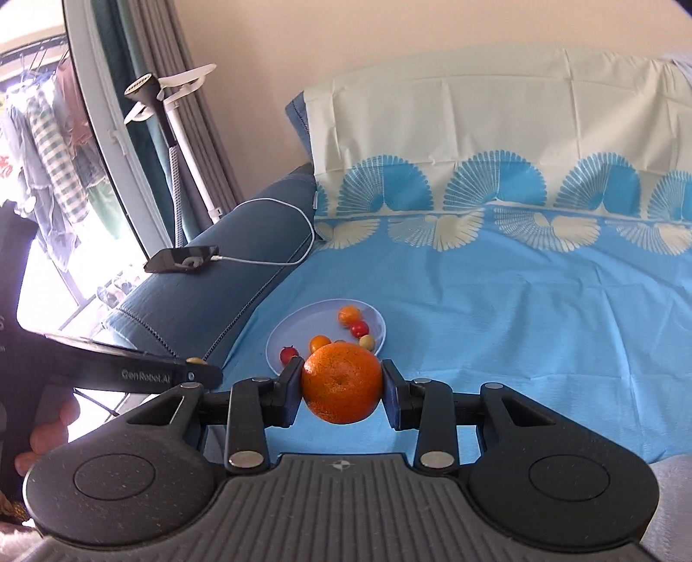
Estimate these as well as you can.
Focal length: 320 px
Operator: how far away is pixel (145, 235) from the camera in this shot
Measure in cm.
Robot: 114.4
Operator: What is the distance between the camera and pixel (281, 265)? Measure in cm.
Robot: 71.6
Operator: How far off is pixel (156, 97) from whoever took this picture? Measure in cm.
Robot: 71.2
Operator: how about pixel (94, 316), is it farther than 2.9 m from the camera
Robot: no
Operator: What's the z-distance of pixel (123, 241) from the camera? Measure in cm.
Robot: 200.1
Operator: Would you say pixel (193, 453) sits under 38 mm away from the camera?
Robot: no
